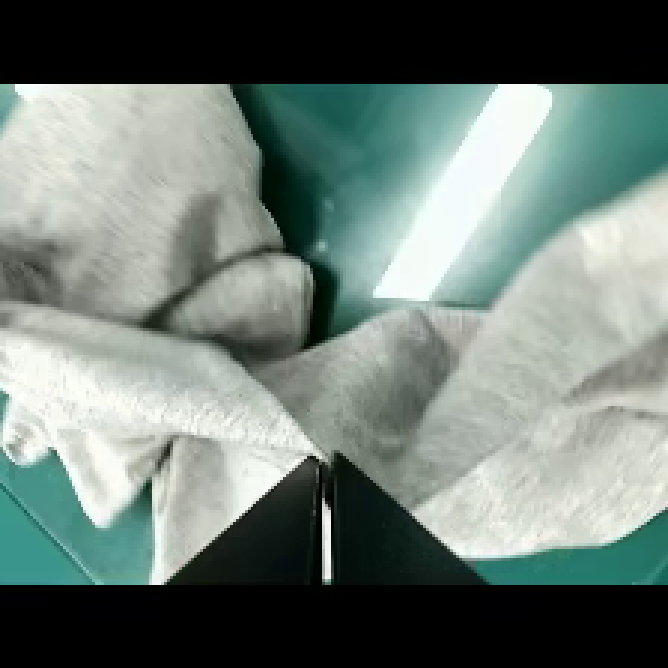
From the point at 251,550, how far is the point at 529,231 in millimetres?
220

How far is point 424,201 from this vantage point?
30.2 centimetres

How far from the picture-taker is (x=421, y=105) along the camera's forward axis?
295 mm

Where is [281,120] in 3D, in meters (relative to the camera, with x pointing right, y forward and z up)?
(-0.004, 0.324, 0.119)

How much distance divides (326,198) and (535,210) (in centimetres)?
9.4

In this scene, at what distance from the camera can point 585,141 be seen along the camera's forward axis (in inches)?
10.61

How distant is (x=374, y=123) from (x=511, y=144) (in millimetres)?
61

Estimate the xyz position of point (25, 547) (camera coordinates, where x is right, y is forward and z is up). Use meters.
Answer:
(-0.188, 0.487, -0.125)

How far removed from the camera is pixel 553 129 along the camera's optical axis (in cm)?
27.4

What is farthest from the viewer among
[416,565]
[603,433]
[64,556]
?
[64,556]

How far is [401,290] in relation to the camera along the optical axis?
0.315m

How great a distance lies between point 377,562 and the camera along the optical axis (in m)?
0.109

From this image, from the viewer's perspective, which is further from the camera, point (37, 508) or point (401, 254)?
point (37, 508)

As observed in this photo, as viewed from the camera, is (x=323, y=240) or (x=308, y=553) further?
(x=323, y=240)

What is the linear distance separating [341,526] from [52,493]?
14.83 inches

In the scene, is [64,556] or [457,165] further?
[64,556]

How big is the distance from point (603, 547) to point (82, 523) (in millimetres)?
315

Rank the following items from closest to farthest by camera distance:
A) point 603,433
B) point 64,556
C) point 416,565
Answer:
point 416,565, point 603,433, point 64,556

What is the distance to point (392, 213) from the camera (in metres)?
0.310

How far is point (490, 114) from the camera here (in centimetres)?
28.3

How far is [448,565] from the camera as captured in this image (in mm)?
108

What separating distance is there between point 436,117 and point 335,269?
0.263 feet

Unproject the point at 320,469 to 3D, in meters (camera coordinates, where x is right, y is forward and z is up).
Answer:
(0.007, 0.155, -0.022)
